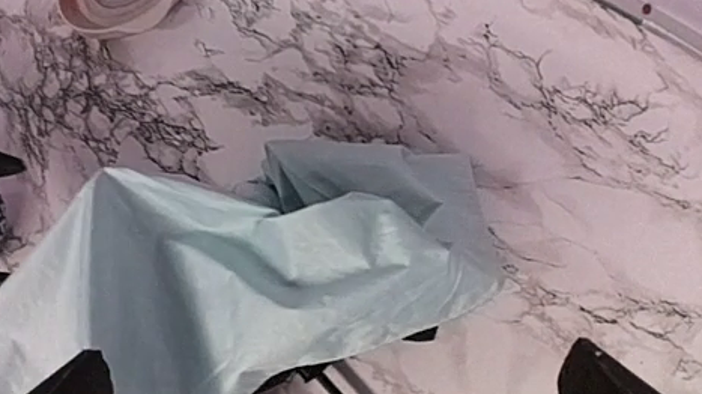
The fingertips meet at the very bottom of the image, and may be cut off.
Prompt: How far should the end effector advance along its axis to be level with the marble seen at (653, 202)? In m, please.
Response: 0.206 m ahead.

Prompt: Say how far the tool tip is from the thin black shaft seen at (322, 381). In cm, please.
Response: That's about 27.2 cm.

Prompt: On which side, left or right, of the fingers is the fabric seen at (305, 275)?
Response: left

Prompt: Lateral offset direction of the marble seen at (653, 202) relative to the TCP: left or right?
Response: It's right for the marble seen at (653, 202).

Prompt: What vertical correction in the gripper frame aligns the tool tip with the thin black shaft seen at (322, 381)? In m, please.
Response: You'd move 0.220 m down.

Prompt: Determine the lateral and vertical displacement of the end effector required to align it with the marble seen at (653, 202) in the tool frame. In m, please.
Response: You'd move 0.235 m right and 0.108 m down.

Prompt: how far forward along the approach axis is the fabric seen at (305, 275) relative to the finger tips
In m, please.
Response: Estimated 0.119 m.

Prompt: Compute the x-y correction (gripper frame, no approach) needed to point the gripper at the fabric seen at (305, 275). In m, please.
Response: Go 0.013 m left and 0.080 m down.

